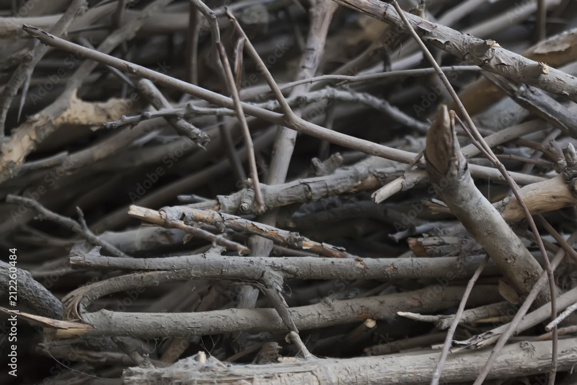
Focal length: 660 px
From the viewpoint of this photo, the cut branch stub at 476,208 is 71.7 cm away.
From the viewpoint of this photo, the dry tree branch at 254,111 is 85.0 cm away.
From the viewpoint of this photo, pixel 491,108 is 112.1 cm away.
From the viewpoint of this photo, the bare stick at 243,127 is 79.9 cm away.
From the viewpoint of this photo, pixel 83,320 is 76.9 cm away.
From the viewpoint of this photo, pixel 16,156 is 95.8 cm away.
